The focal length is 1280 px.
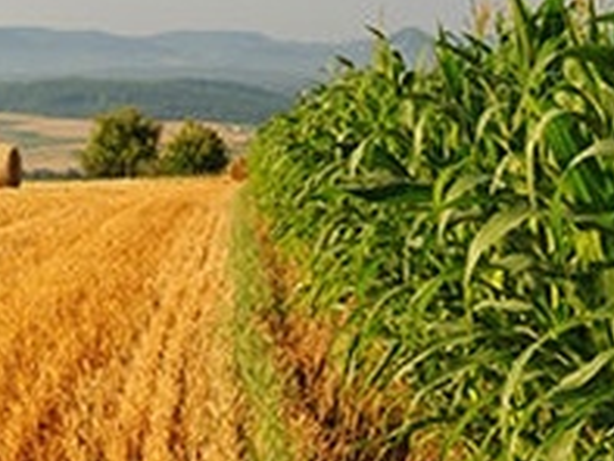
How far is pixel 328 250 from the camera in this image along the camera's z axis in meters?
6.10

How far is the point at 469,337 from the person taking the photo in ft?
10.7

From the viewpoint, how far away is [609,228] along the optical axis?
260 cm

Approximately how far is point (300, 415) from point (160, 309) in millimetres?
3641

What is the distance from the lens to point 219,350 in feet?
22.6

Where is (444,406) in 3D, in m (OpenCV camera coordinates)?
(0.46, 0.59, 4.25)

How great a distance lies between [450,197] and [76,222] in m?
15.7

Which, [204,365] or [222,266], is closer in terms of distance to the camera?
[204,365]

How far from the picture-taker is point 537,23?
4023 mm

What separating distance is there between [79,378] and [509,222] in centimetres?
442

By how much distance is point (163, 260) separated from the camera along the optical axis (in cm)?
1234

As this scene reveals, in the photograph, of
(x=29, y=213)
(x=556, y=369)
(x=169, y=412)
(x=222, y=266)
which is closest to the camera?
(x=556, y=369)

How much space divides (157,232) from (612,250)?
13424mm

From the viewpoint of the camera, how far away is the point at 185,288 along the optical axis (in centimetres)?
994

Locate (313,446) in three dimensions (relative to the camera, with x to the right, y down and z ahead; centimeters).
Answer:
(3, 81, 480)

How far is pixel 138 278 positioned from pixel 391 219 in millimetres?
6027

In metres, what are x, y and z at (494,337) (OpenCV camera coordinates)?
(0.49, 0.28, 3.32)

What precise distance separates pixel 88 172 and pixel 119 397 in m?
58.9

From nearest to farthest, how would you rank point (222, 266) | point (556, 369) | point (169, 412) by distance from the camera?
point (556, 369), point (169, 412), point (222, 266)

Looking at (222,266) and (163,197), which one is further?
(163,197)

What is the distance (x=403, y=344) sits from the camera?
4.40 meters

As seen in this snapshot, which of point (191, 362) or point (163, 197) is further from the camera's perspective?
point (163, 197)

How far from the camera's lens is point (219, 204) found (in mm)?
23465
